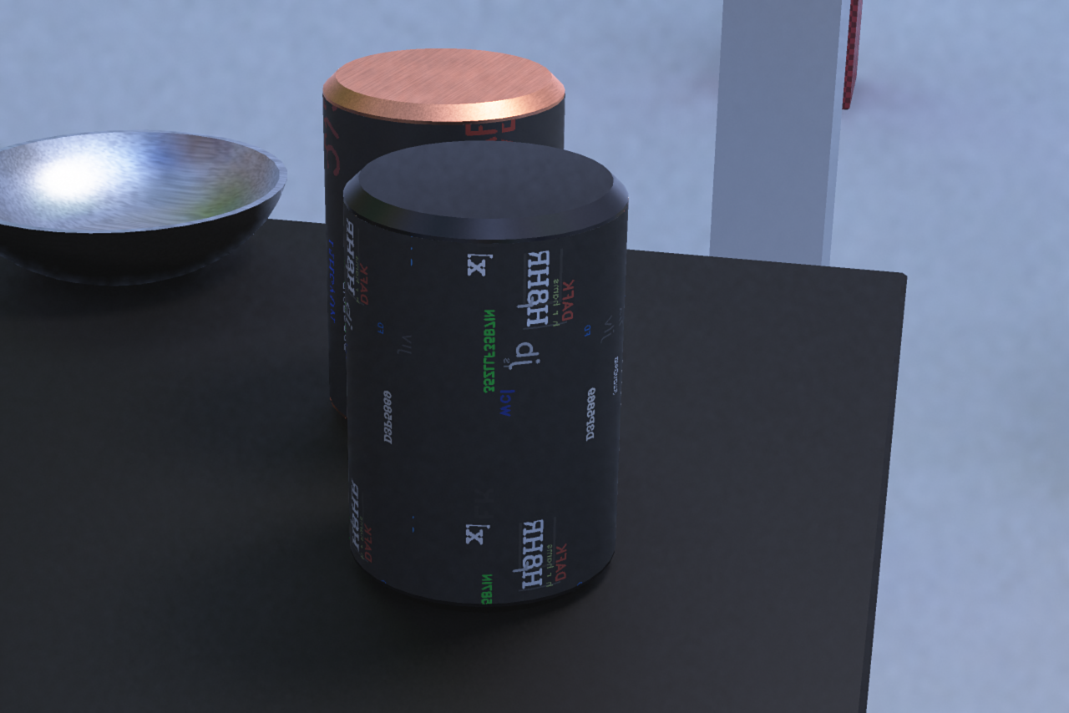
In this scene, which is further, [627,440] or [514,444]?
[627,440]

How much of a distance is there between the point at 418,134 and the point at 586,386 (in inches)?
4.32

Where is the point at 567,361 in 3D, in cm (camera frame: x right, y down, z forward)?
(0.8, 0.1, 50.8)

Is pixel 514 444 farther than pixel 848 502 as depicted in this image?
No

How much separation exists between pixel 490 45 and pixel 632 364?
3386mm

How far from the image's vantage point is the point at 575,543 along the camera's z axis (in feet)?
1.743

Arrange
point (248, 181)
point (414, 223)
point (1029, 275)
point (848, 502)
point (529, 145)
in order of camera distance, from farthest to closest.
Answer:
point (1029, 275), point (248, 181), point (848, 502), point (529, 145), point (414, 223)

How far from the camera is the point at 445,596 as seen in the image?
20.79 inches

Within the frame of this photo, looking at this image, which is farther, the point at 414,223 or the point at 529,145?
the point at 529,145

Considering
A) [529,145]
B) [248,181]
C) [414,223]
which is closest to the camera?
[414,223]

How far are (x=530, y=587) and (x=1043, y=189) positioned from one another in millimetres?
2831

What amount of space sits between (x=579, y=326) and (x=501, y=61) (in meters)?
0.152

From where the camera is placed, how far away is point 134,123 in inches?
136.56

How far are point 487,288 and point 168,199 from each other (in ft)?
1.148

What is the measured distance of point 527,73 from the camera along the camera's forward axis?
618 mm

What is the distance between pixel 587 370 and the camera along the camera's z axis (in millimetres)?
514

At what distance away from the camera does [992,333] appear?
264.4 centimetres

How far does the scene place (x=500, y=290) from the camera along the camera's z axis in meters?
0.494

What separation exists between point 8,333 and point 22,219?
0.093 metres

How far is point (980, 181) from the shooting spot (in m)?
3.250

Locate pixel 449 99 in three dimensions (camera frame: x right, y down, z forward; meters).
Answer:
(-0.025, -0.075, 0.589)

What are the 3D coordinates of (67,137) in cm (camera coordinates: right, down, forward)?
(-18.8, -8.8, 81.1)

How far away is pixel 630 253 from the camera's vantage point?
79.4 cm
